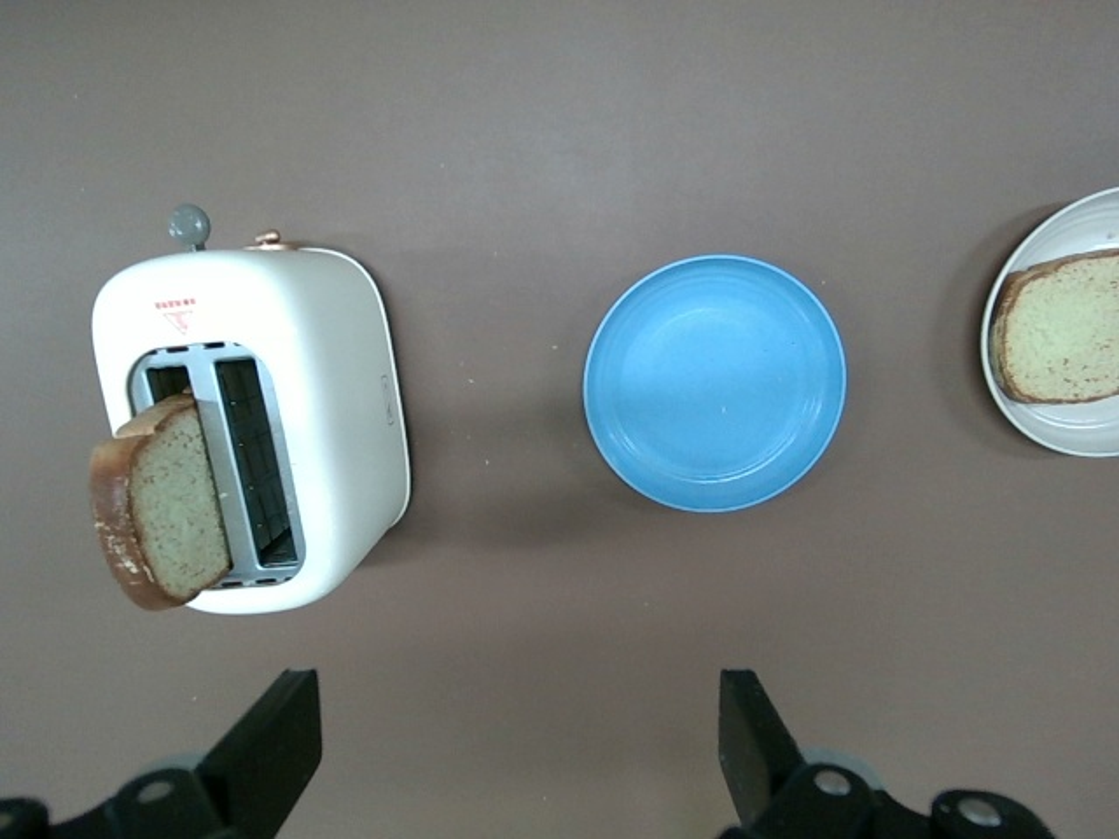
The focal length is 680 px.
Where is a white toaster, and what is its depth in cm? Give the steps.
Pixel: (273, 327)
Edge pixels: (223, 250), (294, 607)
Size in the image = √((294 − 223)² + (607 − 250)²) = 364 px
Physical size ≈ 21.6 cm
Distance = focal length × physical size / size in the image = 680 × 21.6 / 364 = 40.4 cm
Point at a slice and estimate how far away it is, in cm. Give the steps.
Pixel: (158, 516)
Edge pixels: (134, 418), (179, 605)
Size in the image = √((179 − 134)² + (605 − 418)²) = 192 px
Physical size ≈ 10.3 cm
Distance = focal length × physical size / size in the image = 680 × 10.3 / 192 = 36.5 cm
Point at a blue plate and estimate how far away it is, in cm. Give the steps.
Pixel: (717, 371)
Edge pixels: (584, 383), (845, 383)
Size in the image = 845 − 584 = 261 px
Physical size ≈ 19.8 cm
Distance = focal length × physical size / size in the image = 680 × 19.8 / 261 = 51.6 cm
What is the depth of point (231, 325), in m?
0.379
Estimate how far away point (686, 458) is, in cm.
54.5
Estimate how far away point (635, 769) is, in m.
0.625
